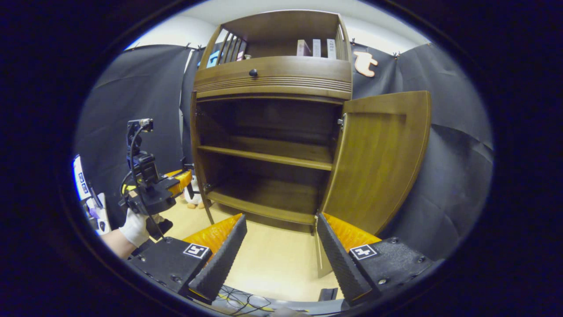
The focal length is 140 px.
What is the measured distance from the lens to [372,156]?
15.3 centimetres

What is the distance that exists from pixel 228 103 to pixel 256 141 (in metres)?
0.25

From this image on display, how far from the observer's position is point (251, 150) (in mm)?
435

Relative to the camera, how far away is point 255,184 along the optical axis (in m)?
0.62

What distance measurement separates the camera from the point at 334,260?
0.246 feet

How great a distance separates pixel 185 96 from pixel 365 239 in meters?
1.47

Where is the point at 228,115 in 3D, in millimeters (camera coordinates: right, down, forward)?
(-253, -246, 587)

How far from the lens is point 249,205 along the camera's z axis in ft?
1.55

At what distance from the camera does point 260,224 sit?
448 millimetres

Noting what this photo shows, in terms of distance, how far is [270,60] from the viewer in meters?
0.27

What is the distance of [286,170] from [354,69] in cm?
103.7

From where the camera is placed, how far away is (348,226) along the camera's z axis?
107 millimetres

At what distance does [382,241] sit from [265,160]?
343mm

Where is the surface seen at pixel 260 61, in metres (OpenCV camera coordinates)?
(-0.058, -0.295, 0.275)

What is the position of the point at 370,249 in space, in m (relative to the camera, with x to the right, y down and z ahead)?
(0.057, 0.064, 0.061)

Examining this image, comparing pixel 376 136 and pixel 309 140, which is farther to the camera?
pixel 309 140

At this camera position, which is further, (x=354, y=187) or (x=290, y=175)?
(x=290, y=175)

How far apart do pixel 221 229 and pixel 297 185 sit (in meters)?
0.56

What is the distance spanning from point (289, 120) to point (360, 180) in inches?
19.37

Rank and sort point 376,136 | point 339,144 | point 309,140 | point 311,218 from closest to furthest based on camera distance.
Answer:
1. point 376,136
2. point 339,144
3. point 311,218
4. point 309,140

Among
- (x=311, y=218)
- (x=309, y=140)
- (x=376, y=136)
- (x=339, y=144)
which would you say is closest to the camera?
(x=376, y=136)

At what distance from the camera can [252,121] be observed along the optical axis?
631mm
